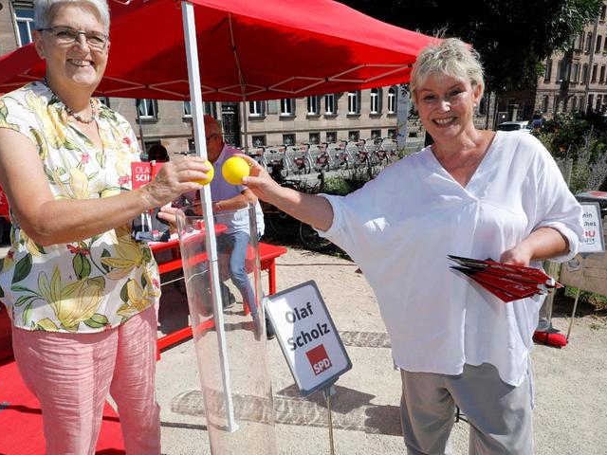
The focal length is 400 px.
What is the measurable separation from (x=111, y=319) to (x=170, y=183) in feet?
1.79

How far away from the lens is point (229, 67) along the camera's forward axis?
173 inches

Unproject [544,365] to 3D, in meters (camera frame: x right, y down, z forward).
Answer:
(1.81, 1.04, 3.17)

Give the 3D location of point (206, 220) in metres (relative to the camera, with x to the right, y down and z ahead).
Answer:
(-0.37, -0.03, 1.48)

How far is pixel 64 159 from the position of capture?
47.8 inches

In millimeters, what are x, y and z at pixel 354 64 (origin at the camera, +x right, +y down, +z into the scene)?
(484, -1586, 3951)

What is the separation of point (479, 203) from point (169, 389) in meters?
2.51

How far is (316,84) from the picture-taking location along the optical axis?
4.84 m

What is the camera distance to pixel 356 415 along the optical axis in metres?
2.61

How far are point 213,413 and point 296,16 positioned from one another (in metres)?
2.11

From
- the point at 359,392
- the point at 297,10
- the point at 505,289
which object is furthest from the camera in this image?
the point at 359,392

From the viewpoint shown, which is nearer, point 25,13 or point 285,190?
point 285,190

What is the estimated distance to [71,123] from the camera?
1.26m

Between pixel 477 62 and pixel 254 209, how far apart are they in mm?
981

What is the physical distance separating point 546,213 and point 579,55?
5239cm

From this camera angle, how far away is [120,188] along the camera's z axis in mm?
1363

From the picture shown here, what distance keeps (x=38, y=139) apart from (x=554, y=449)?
2.92 meters

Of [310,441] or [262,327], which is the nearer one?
[262,327]

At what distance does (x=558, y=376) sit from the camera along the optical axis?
303cm

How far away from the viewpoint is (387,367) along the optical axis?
10.4 feet

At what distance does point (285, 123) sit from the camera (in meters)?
24.7

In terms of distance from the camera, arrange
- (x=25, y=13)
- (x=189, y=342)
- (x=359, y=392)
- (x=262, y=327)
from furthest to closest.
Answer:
(x=25, y=13)
(x=189, y=342)
(x=359, y=392)
(x=262, y=327)
